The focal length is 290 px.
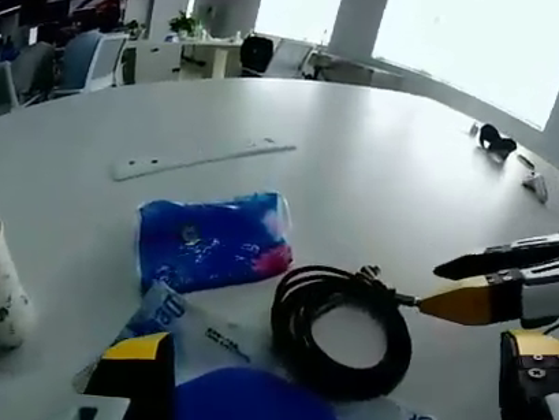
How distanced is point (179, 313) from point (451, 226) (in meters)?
0.352

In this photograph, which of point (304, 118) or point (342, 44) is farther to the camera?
point (342, 44)

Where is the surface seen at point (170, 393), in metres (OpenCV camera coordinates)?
(-0.038, 0.057, 0.074)

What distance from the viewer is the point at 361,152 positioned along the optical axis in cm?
51.1

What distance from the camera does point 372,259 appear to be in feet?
0.898

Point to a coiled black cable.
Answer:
(341, 322)

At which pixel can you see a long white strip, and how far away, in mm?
(202, 159), 396 mm

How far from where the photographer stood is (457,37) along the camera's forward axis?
69.73 inches

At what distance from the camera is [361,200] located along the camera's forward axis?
14.41 inches

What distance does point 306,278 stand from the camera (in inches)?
8.98

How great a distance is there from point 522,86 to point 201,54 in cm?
439.9

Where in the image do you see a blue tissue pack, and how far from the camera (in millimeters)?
(212, 241), 247 millimeters

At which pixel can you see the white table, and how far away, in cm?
(384,179), 42.9 cm

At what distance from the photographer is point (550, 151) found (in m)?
1.361

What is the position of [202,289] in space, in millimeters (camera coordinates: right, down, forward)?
(-62, 62, 218)

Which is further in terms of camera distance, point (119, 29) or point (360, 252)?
point (119, 29)

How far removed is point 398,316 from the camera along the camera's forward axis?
0.201 m

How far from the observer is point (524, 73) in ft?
4.572

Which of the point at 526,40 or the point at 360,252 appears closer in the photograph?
the point at 360,252

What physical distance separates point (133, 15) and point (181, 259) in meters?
6.119

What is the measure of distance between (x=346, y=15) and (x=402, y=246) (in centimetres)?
318.2
